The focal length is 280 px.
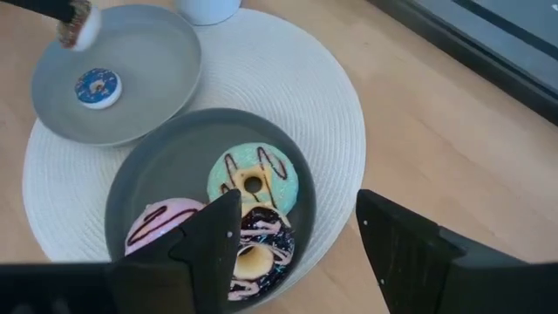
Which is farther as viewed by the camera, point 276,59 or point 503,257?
point 276,59

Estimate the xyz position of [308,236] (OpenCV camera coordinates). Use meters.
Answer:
(0.026, 0.068, 0.244)

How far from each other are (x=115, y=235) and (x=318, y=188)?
0.20m

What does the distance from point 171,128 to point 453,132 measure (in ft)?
0.98

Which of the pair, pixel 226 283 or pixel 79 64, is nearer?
pixel 226 283

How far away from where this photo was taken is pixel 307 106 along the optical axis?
318 mm

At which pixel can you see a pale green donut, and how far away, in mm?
(254, 182), 261 mm

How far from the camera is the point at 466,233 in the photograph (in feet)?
0.86

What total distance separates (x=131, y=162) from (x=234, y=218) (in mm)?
235

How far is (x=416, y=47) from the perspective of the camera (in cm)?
34.3

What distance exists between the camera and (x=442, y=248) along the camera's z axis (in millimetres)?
63

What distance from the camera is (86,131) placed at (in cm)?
31.1

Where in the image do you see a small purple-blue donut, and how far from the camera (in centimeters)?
(97, 87), 31.3 centimeters

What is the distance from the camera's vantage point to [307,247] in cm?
26.2

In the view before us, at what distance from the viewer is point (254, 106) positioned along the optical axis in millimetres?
321

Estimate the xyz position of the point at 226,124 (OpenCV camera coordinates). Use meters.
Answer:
(-0.055, -0.036, 0.303)

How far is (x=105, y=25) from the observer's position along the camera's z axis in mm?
363

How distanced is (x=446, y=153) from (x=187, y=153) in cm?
27.0
